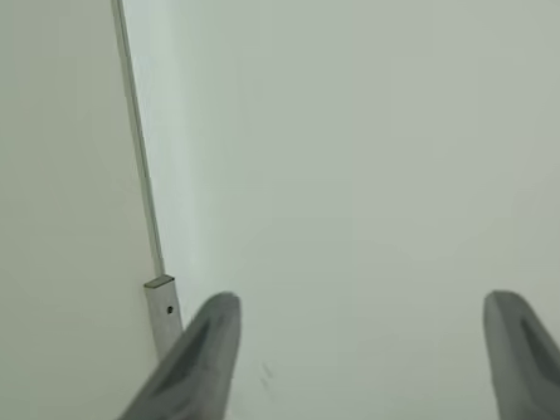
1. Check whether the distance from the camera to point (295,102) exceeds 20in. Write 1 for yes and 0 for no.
1
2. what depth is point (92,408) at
About 800mm.
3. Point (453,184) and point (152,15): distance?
About 460mm.
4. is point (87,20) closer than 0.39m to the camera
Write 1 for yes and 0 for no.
0
